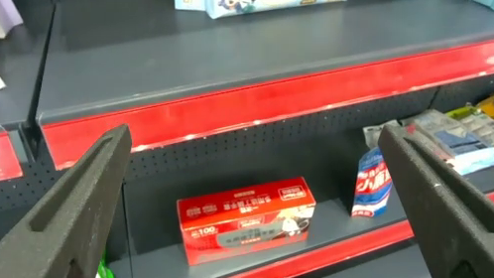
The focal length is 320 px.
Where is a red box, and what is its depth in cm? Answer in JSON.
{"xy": [246, 219], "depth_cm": 55.8}
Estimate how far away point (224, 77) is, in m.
0.314
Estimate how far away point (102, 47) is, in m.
0.378
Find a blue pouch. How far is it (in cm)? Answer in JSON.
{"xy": [372, 181], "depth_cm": 62.7}
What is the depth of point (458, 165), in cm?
74.1
